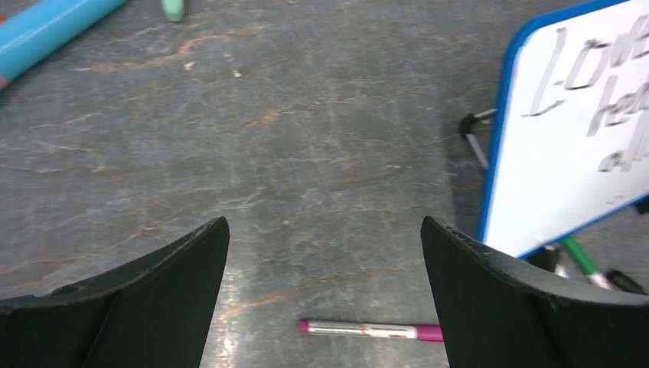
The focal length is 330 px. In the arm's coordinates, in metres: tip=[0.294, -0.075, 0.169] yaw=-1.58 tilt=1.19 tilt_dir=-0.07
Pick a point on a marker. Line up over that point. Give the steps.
Marker: at (426, 333)
Going straight down, the gripper lands at: (303, 257)
Offset right in the picture ≈ 0.107 m
Offset up in the picture ≈ -0.065 m
Picture right, in the arm's axes = (cos(yaw), sin(yaw)) = (cos(-1.58), sin(-1.58)) = (-0.009, -1.000)
Picture up, in the arm's axes = (-sin(yaw), cos(yaw)) = (1.000, -0.009)
Move = offset right × picture right + offset up × picture up = 0.107 × (-0.009, -1.000) + (-0.065) × (1.000, -0.009) = (-0.066, -0.106) m
New position = tip + move = (0.294, -0.075) + (-0.066, -0.106) = (0.228, -0.181) m
Length of the move = √((-0.066)² + (-0.106)²) = 0.125 m
Already lined up (within 0.02 m)? 0.125 ≥ 0.02, so no
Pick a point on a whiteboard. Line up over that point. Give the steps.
Whiteboard: at (569, 172)
Going straight down, the gripper lands at: (303, 257)
Offset right in the picture ≈ 0.201 m
Offset up in the picture ≈ 0.059 m
Picture right, in the arm's axes = (cos(yaw), sin(yaw)) = (cos(-1.58), sin(-1.58)) = (-0.009, -1.000)
Picture up, in the arm's axes = (-sin(yaw), cos(yaw)) = (1.000, -0.009)
Move = offset right × picture right + offset up × picture up = 0.201 × (-0.009, -1.000) + 0.059 × (1.000, -0.009) = (0.057, -0.202) m
New position = tip + move = (0.294, -0.075) + (0.057, -0.202) = (0.351, -0.277) m
Length of the move = √(0.057² + (-0.202)²) = 0.210 m
Already lined up (within 0.02 m)? 0.210 ≥ 0.02, so no
